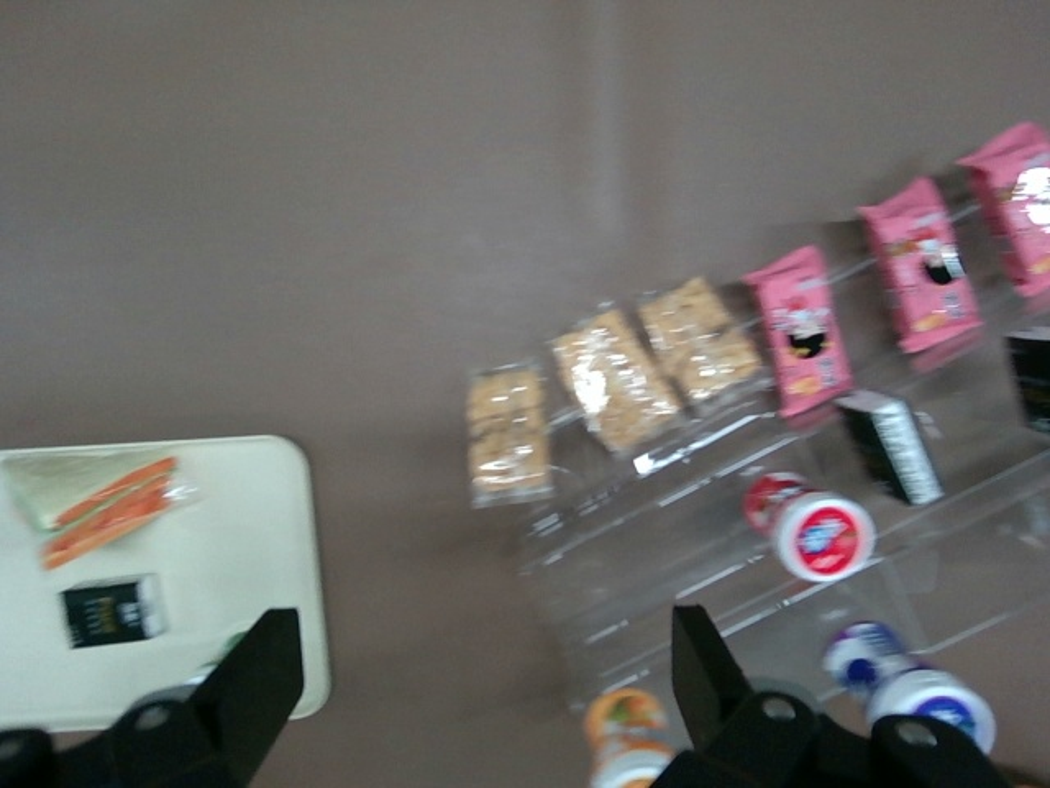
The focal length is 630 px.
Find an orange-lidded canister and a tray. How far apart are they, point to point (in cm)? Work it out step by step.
Orange-lidded canister: pixel (624, 723), depth ≈ 39.3 cm
Tray: pixel (248, 544), depth ≈ 57.5 cm
Offset in the image plane ≈ 32.4 cm
Depth offset = 57.5 - 39.3 = 18.2 cm
Straight-line distance = √(offset in the image plane² + depth offset²) = √(32.4² + 18.2²) = 37.2 cm
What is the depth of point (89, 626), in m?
0.554
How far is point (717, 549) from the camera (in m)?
0.571
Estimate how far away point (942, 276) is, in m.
0.482
